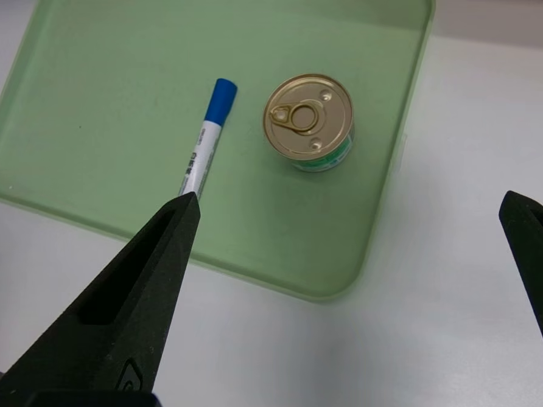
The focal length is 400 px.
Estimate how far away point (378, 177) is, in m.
0.30
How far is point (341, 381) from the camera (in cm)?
28.2
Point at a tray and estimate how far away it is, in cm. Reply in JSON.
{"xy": [120, 62], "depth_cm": 37.0}
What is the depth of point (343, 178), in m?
0.31
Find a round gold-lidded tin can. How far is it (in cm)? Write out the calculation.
Location: (307, 114)
Endpoints: (308, 74), (308, 171)
Size in the image = 171 − 74 = 97 px
Real size ≈ 7.0 cm
Distance = focal length × real size / size in the image = 400 × 7.0 / 97 = 28.9 cm
